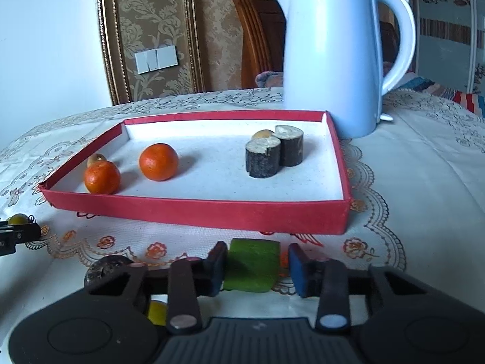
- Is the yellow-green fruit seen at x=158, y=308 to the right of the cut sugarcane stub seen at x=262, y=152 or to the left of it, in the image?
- left
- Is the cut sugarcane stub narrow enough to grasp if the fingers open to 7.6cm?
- yes
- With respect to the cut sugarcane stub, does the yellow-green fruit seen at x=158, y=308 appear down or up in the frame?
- down
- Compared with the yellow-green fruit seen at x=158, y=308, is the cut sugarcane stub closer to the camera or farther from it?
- farther
